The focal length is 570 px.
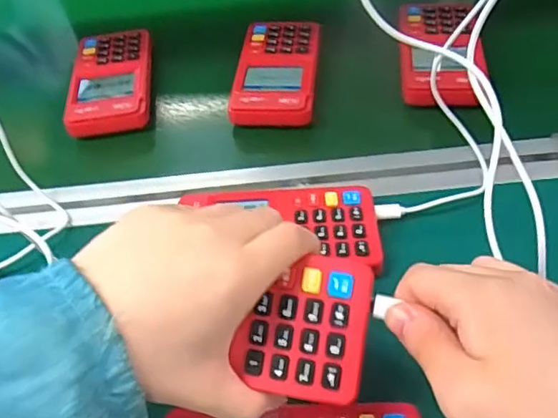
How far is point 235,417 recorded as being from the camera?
26.1 centimetres

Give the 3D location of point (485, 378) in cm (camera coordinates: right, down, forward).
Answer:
(8.1, 6.6, 22.2)

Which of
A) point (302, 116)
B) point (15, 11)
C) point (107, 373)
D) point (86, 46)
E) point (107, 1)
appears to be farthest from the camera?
point (15, 11)

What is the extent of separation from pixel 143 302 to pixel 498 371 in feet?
0.48

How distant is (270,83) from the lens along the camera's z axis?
19.22 inches

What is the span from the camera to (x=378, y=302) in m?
0.27

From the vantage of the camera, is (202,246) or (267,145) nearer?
(202,246)

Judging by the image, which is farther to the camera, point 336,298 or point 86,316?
point 336,298

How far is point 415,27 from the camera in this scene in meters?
0.53

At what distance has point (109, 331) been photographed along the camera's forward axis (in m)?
0.23

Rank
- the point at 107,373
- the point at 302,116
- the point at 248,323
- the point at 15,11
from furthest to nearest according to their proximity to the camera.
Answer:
the point at 15,11 > the point at 302,116 > the point at 248,323 > the point at 107,373

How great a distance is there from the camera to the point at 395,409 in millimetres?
300

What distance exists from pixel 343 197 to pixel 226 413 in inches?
7.22

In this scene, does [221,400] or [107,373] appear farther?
[221,400]

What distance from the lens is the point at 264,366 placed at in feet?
0.89

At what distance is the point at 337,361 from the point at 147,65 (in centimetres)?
36.5

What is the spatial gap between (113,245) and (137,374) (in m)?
0.06

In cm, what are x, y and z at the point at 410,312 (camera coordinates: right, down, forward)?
(6.1, 4.8, 26.3)

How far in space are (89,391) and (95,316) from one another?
0.03m

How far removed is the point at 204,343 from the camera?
24.7cm

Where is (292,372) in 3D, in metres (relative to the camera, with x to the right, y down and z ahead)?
(0.007, 0.077, 0.269)

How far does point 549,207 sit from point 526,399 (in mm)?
233

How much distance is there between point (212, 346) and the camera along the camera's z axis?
250mm
